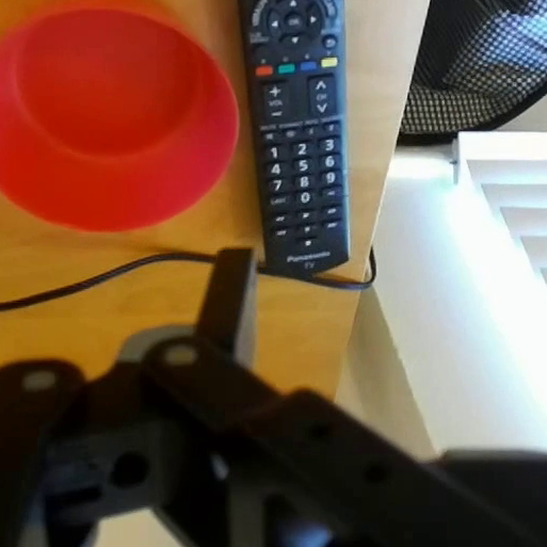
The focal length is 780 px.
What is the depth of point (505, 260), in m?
0.667
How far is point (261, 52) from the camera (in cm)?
36.9
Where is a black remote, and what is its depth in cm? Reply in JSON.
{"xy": [298, 89], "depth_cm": 38.6}
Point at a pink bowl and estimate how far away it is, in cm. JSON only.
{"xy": [103, 116], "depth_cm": 40.0}
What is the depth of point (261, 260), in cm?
47.3
